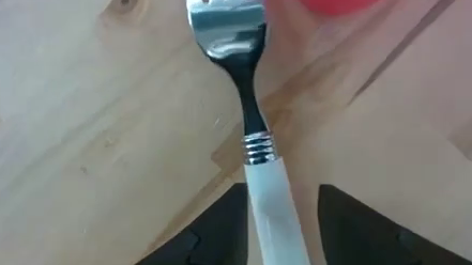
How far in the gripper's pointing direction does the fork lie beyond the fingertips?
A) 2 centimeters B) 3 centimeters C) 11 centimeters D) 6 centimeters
A)
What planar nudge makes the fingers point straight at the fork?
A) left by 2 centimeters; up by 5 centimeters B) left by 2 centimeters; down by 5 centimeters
A)
